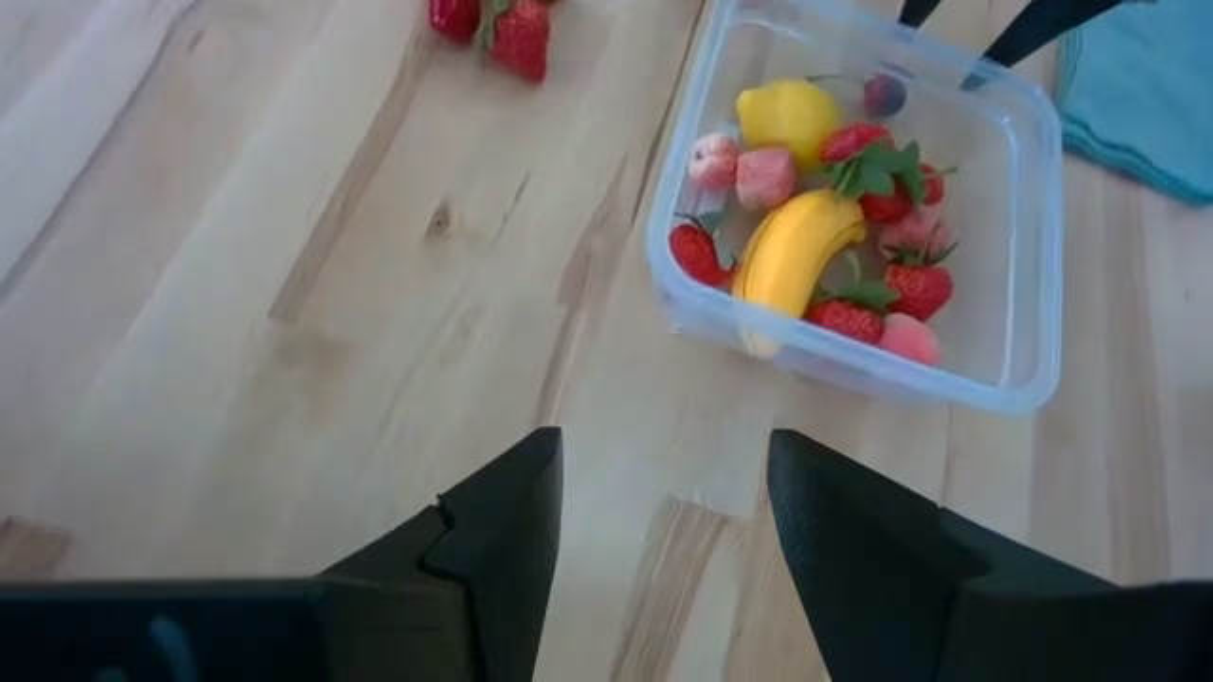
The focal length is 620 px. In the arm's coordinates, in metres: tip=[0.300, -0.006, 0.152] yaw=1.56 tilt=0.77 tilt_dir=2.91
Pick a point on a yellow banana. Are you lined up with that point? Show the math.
Yellow banana: pixel (796, 256)
Going straight down, the gripper lands at: (558, 538)
Offset right in the image ≈ 0.096 m
Offset up in the image ≈ 0.117 m
Image right, in the arm's axes = (cos(yaw), sin(yaw)) = (cos(1.56), sin(1.56)) = (0.011, 1.000)
Image up, in the arm's axes = (-sin(yaw), cos(yaw)) = (-1.000, 0.011)
Move = offset right × image right + offset up × image up = 0.096 × (0.011, 1.000) + 0.117 × (-1.000, 0.011) = (-0.116, 0.097) m
Goal = tip + move = (0.300, -0.006) + (-0.116, 0.097) = (0.184, 0.091) m
Length of the move = √((-0.116)² + 0.097²) = 0.151 m
Lined up (within 0.02 m)? 0.151 ≥ 0.02, so no
